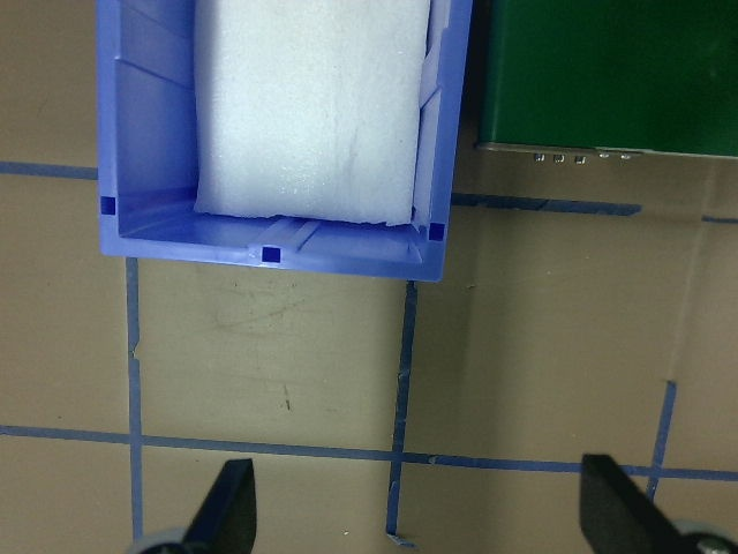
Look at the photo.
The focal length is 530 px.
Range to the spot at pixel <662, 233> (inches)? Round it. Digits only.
17
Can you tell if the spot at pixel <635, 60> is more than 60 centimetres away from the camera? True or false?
False
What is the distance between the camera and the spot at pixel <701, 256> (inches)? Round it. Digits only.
18
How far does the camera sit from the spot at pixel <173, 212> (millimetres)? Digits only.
381
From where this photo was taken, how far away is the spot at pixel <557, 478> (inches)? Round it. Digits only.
19
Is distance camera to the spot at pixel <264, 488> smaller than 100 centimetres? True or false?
True
